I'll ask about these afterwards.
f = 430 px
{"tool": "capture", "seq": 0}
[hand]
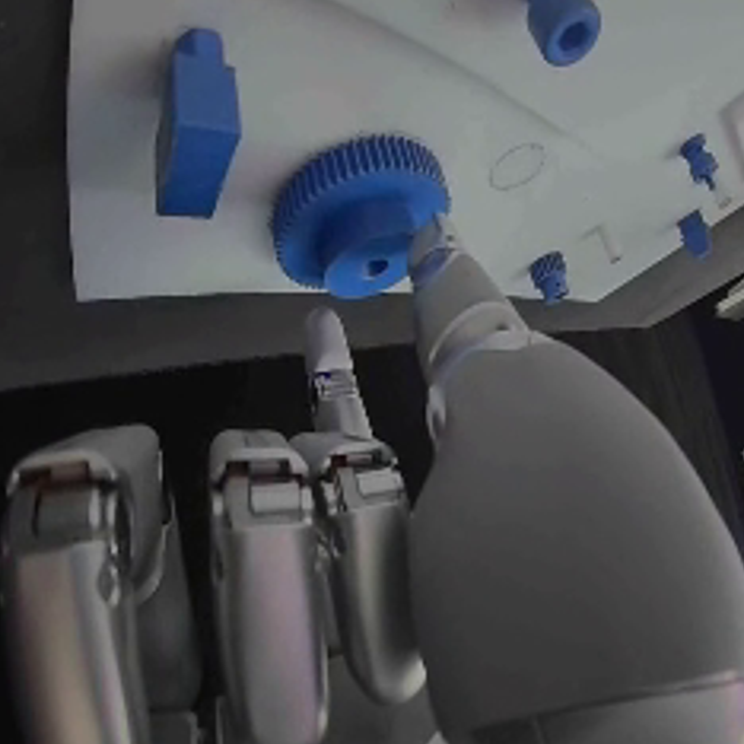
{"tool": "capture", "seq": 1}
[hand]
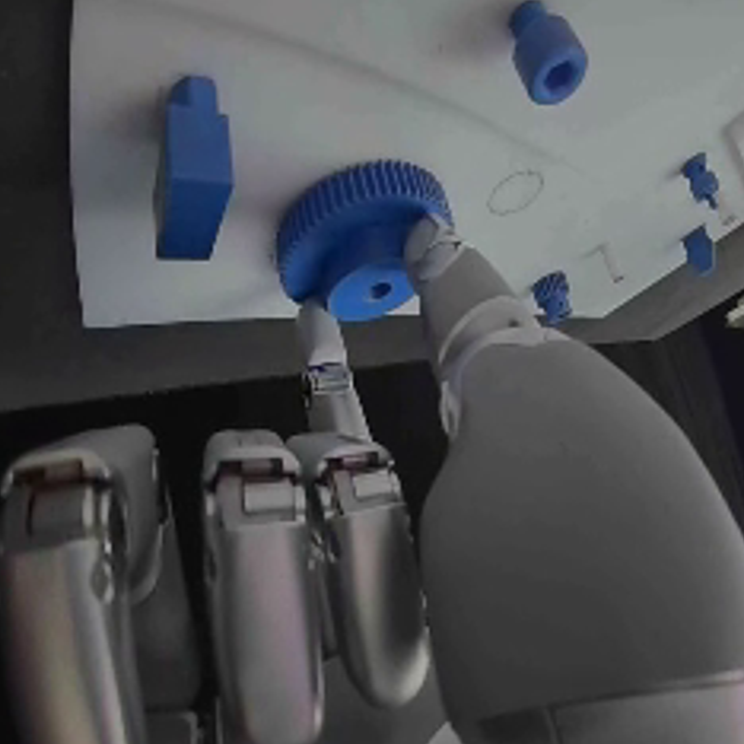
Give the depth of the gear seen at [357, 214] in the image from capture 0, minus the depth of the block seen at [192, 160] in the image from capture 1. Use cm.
5.5 centimetres
